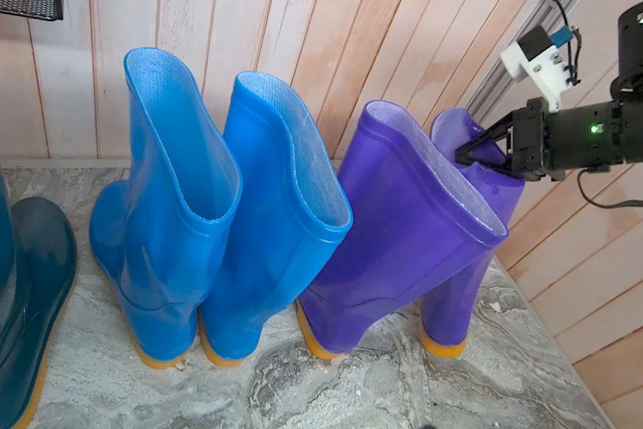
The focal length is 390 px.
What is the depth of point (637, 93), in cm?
34.8
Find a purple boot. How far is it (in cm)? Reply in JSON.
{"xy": [427, 227], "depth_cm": 33.1}
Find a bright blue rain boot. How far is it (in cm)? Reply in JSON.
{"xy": [163, 218], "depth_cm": 26.6}
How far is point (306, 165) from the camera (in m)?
0.28
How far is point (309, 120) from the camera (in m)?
0.31
